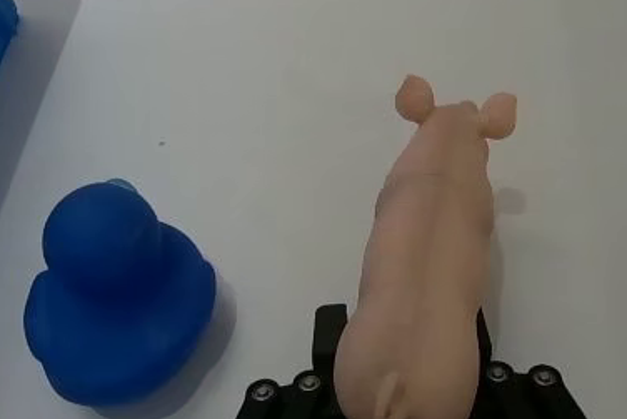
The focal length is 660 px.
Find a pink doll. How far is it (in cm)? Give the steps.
Position in the image: (434, 231)
Edge pixels: (364, 256), (488, 281)
Size in pixels = sqrt((488 - 364)^2 + (281 - 256)^2) = 126 px
True size: about 3.0 cm
Depth = focal length * true size / size in pixels = 660 * 3.0 / 126 = 15.7 cm
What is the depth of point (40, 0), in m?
0.26
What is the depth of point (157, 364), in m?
0.15
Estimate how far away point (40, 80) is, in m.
0.23
